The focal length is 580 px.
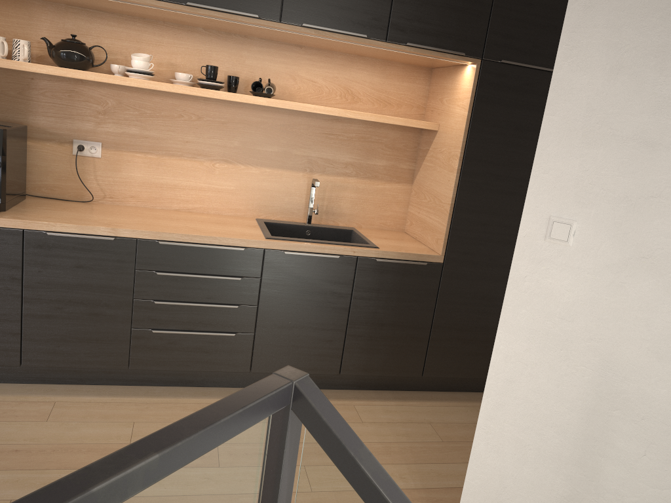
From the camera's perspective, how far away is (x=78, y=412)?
2.73 metres

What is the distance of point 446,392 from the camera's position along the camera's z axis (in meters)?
3.49

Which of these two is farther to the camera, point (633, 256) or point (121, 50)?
point (121, 50)

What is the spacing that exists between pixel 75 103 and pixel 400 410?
7.99 ft

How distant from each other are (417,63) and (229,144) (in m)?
1.19

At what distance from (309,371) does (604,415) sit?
68.5 inches

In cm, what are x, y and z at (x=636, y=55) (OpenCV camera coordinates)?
(83, -54, 161)

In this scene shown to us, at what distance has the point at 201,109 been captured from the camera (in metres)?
3.29

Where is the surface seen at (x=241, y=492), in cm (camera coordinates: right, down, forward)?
(-18, 46, 111)

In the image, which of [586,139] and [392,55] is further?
[392,55]

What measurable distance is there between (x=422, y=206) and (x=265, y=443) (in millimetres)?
2557

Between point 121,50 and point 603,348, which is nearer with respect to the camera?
point 603,348

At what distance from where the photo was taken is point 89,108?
10.4 ft

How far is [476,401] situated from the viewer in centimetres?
343

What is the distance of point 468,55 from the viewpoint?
117 inches

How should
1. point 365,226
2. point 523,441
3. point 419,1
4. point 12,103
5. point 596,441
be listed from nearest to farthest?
point 596,441 → point 523,441 → point 419,1 → point 12,103 → point 365,226

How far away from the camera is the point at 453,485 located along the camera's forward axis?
2.58m

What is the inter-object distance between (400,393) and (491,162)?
4.65 feet

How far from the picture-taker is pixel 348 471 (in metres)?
1.09

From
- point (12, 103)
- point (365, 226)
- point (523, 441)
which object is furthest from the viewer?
point (365, 226)

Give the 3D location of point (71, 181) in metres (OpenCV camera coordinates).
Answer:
(-1.47, -0.39, 3.23)

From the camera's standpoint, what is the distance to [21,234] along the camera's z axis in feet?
8.82

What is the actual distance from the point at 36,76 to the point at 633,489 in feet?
10.6
